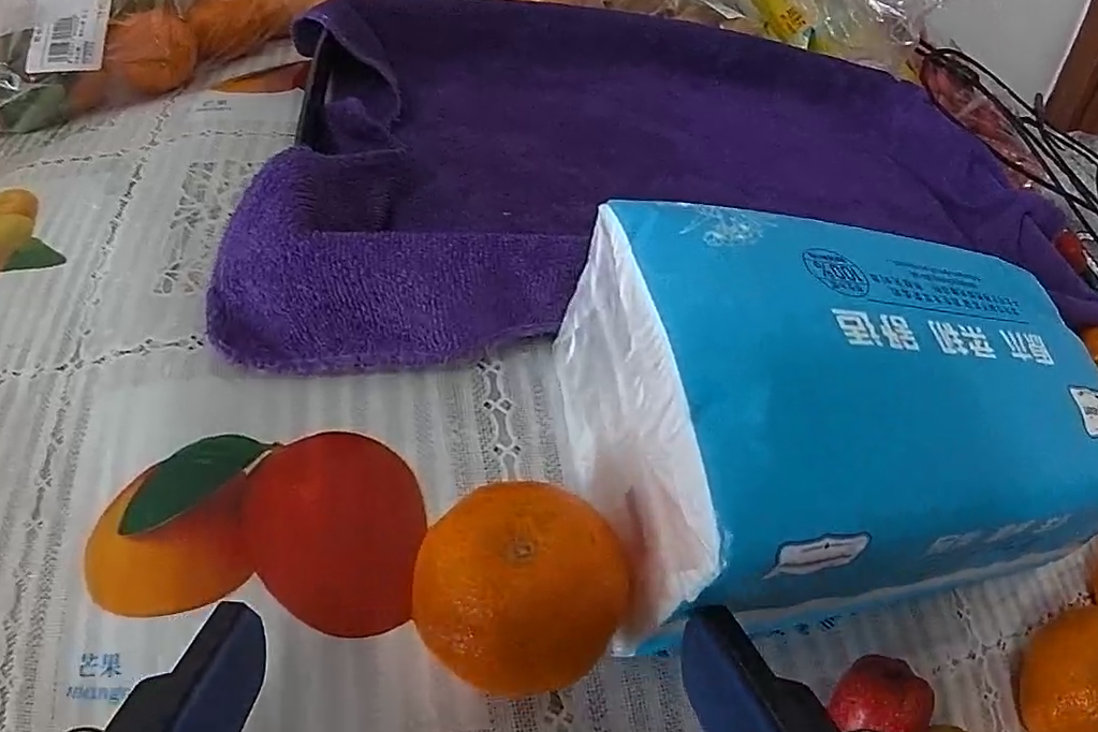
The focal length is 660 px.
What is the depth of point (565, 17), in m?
0.275
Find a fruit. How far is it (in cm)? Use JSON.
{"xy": [880, 694], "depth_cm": 11.2}
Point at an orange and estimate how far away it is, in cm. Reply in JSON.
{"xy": [523, 583], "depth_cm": 11.2}
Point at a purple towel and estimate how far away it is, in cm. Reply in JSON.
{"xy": [481, 127], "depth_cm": 24.7}
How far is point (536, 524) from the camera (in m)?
0.117
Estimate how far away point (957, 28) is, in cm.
37.7
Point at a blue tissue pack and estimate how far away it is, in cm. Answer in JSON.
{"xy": [815, 418], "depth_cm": 10.0}
